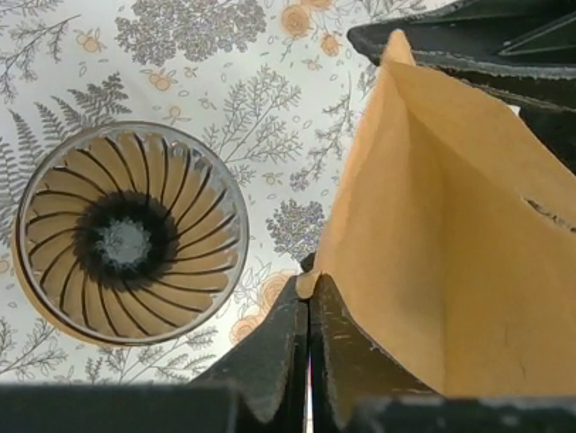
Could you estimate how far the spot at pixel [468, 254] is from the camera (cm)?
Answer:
15.4 cm
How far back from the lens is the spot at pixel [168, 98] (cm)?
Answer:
45.5 cm
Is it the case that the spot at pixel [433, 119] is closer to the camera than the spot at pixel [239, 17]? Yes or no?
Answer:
yes
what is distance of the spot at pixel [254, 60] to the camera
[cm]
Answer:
48.9 cm
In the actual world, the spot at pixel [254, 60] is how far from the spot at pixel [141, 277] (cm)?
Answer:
24.3 cm
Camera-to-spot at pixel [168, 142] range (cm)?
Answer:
29.0 cm
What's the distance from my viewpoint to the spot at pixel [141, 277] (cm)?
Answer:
32.8 cm
